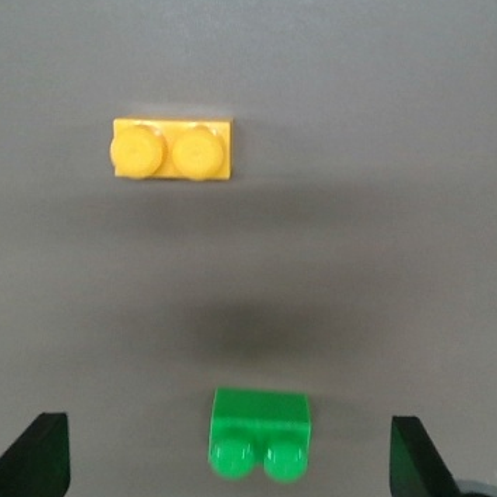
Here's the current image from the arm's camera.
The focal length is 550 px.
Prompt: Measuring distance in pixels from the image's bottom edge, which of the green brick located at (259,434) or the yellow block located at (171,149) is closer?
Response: the green brick

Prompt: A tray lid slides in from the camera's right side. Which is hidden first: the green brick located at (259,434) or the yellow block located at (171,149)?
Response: the green brick

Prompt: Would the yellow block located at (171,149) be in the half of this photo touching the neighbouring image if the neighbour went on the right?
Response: no

